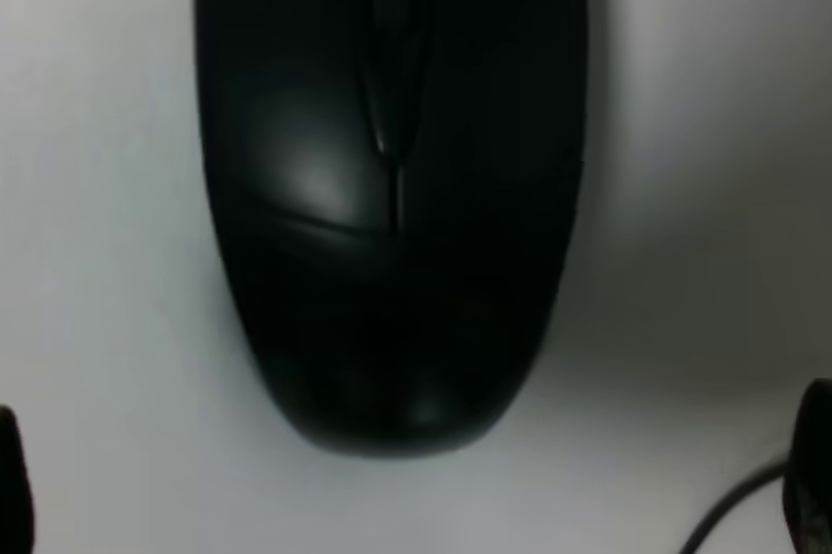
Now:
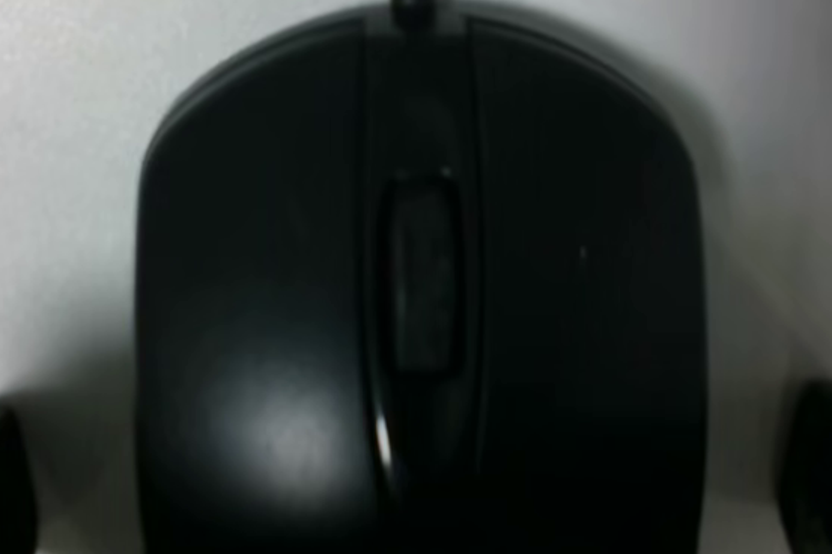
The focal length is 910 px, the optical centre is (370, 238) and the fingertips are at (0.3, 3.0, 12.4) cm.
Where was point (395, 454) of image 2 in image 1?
[378, 99]
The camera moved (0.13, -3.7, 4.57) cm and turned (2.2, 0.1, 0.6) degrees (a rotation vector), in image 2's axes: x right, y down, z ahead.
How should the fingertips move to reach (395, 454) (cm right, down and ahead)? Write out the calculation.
In image 1: (378, 99)
Lens distortion: small
Corrected for the turn = (378, 99) rotated by (-2.2, -0.1, -0.6) degrees = (375, 134)
Parallax in y = 134 − 454 = -320 px
Pixels from centre = 134 − 238 = -104 px
Depth = (focal length × move down − pixels from centre × move ahead) / parallax = (910 × (-3.7) − (-104) × 4.57) / (-320) = (-3367 − (-475.28)) / (-320) = -2891.72 / (-320) = 9.0 cm
Right of the camera = (x − centre x) × depth / focal length = (395 − 370) × 9.0 / 910 = 0.2 cm
Down from the camera = (y − centre y) × depth / focal length = (454 − 238) × 9.0 / 910 = 2.1 cm
Offset = (right, down, depth) − fingertips = (0.2, 2.1, 9.0) − (0.3, 3.0, 12.4) = (-0.1, -0.9, -3.4) cm
If I closed now, would that point be between the fingertips? no
